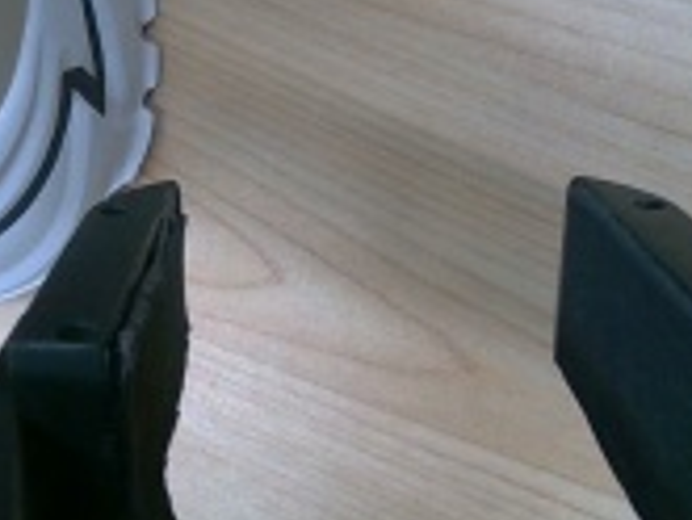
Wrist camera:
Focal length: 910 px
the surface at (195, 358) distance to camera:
17.9 cm.
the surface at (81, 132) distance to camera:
15.7 cm.
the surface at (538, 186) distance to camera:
17.2 cm.
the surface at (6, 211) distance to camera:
15.0 cm.
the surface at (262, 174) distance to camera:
17.7 cm.
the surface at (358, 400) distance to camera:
17.6 cm.
